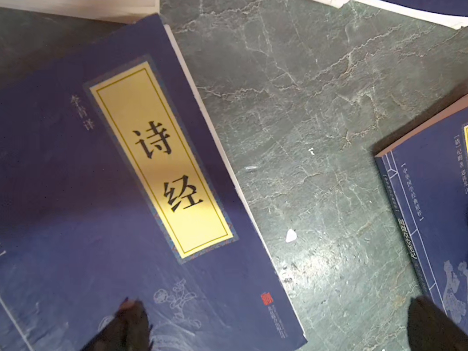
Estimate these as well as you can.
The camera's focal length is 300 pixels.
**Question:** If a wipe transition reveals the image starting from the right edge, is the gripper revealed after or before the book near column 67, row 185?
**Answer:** before

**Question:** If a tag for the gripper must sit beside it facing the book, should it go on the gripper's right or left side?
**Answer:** left

